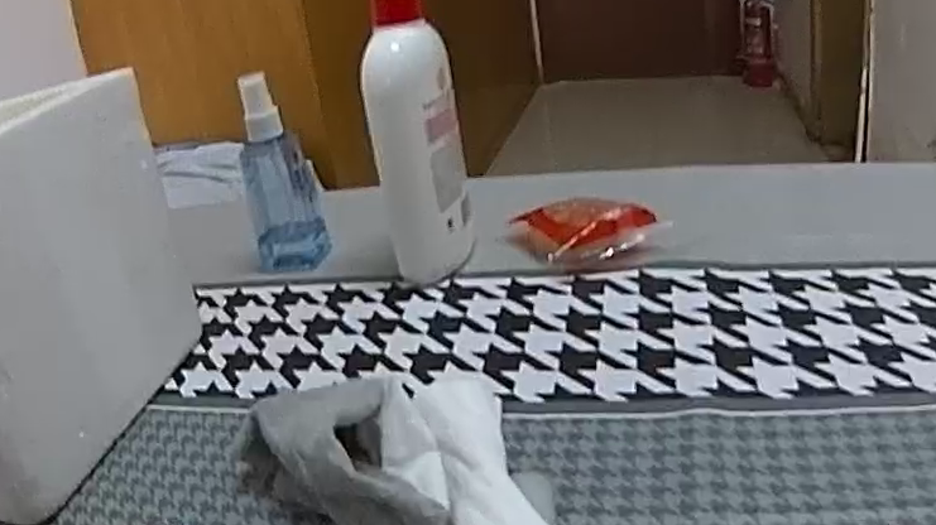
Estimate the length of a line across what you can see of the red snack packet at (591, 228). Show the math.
True span ≈ 8.2 cm
Edge pixels: (521, 240), (657, 217)
Apparent span = √((657 − 521)² + (240 − 217)²) = 138 px
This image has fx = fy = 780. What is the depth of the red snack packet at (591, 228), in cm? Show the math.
Depth = focal length × true span / apparent span = 780 × 8.2 / 138 = 46.3 cm
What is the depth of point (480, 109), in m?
2.724
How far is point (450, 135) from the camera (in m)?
0.432
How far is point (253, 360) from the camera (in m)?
0.395
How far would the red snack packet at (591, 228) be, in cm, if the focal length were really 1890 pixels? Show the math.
Depth = focal length × true span / apparent span = 1890 × 8.2 / 138 = 112.3 cm
